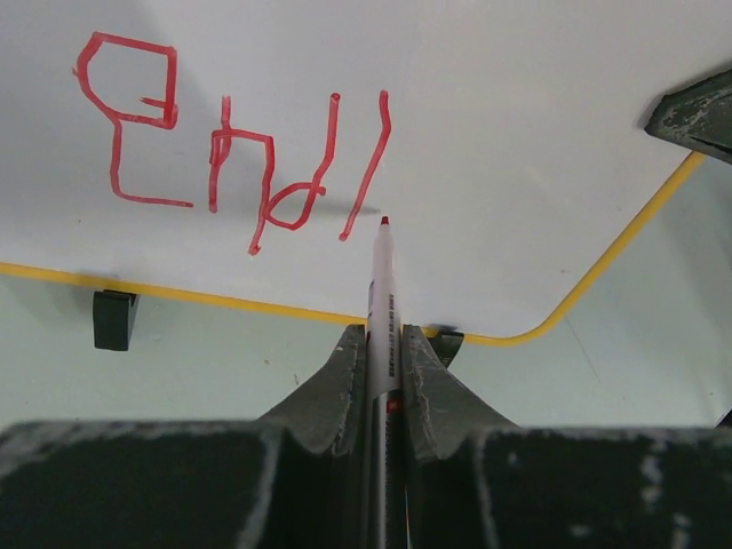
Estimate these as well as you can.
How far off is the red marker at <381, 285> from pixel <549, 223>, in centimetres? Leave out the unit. 8.6
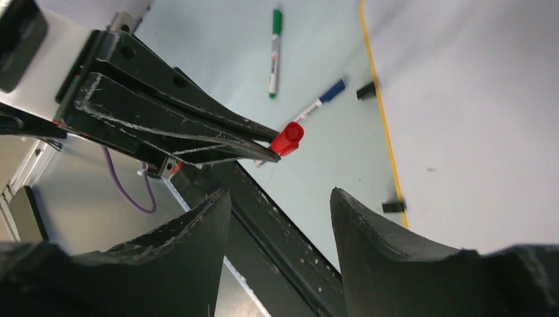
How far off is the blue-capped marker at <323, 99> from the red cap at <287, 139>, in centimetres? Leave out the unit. 25.6
